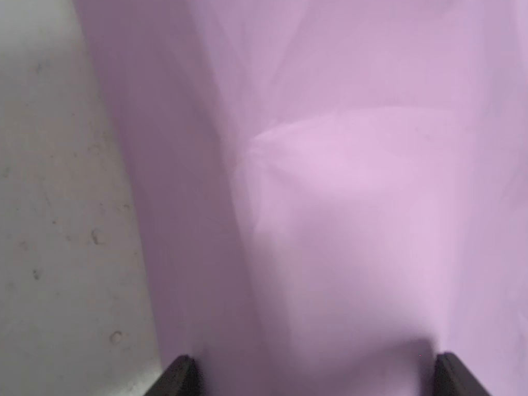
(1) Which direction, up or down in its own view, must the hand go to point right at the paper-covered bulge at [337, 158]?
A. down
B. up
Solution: B. up
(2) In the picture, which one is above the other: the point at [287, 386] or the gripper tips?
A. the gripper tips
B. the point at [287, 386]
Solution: A. the gripper tips
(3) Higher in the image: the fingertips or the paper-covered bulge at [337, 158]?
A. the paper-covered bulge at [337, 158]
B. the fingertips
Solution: A. the paper-covered bulge at [337, 158]
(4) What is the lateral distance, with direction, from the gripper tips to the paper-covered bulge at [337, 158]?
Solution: 0.8 cm to the right
